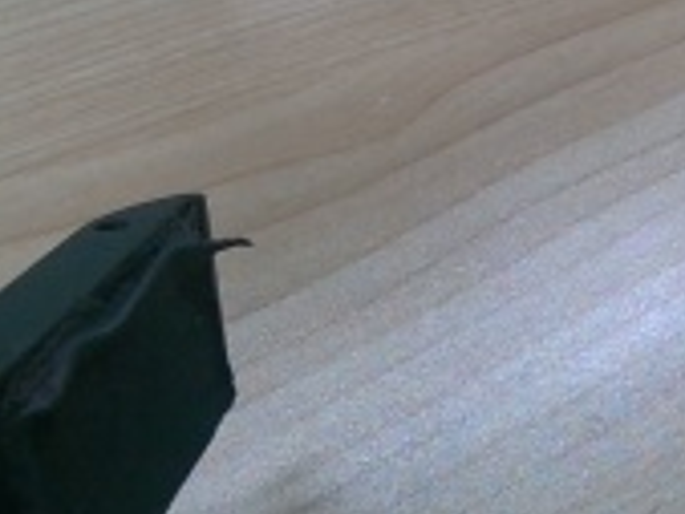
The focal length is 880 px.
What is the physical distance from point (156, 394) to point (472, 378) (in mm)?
63

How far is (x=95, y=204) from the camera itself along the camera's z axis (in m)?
0.161

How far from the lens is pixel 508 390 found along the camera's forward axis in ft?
0.454

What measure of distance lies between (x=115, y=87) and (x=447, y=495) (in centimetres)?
9.7

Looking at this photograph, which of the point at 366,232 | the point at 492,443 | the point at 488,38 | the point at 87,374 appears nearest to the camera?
the point at 87,374

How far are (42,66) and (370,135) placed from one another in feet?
0.204

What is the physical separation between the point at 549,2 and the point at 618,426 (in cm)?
9.2

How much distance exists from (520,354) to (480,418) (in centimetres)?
1.3

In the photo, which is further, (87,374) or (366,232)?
(366,232)

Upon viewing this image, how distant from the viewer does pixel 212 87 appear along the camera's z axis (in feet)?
0.566

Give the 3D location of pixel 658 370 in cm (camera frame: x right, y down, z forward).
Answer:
(5.2, 1.9, 13.7)

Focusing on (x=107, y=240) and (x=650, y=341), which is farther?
(x=650, y=341)

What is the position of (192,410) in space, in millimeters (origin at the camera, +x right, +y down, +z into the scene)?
(-15, 16, 99)

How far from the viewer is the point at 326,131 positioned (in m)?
0.166

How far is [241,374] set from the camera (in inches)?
5.66

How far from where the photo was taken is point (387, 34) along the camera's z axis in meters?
0.177

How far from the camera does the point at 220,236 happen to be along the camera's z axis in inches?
6.17

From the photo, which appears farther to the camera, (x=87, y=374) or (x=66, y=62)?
(x=66, y=62)

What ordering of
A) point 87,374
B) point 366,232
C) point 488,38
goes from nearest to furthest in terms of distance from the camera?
1. point 87,374
2. point 366,232
3. point 488,38

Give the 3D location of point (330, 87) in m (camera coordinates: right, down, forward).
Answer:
(-0.002, -0.032, 0.171)

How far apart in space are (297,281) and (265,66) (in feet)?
0.154

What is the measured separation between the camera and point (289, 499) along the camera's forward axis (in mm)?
133

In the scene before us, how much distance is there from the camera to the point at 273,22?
0.180 m
